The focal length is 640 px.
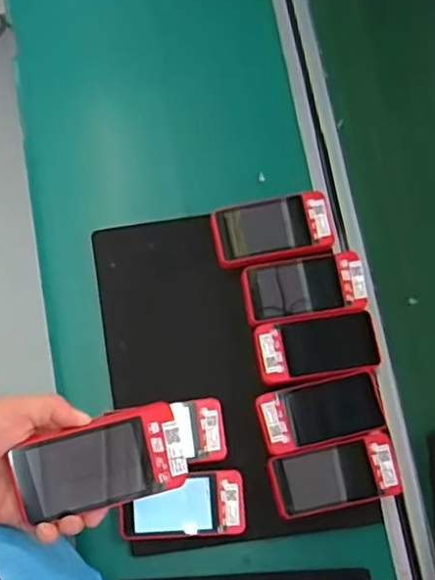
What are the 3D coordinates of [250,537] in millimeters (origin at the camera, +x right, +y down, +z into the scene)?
(34, 242, 598)

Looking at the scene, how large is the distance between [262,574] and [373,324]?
276mm

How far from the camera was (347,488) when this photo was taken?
0.602m

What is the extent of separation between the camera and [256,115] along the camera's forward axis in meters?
0.961

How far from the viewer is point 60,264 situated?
3.127 ft

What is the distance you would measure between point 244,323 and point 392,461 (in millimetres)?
198

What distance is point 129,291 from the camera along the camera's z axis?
0.681 meters

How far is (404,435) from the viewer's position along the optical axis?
2.221 feet

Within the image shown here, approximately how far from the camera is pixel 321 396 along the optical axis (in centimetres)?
63.9

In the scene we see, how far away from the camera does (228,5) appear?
921 millimetres

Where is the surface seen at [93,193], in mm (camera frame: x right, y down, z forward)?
(-180, -131, 957)

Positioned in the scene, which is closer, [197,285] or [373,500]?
[373,500]

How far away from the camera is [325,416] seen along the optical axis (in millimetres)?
630

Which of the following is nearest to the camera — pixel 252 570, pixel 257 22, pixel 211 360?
pixel 252 570

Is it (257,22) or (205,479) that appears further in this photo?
(257,22)

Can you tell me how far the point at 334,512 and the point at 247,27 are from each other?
63.5 centimetres

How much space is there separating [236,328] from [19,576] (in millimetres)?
356

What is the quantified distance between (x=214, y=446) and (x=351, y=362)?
158 mm

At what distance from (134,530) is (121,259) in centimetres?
28.8

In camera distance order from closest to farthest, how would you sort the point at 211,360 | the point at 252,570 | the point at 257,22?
the point at 252,570 < the point at 211,360 < the point at 257,22

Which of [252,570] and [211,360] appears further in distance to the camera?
[211,360]

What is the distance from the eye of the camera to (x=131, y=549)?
1.932ft

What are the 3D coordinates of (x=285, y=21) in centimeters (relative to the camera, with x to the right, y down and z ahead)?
(7.9, -32.5, 92.4)
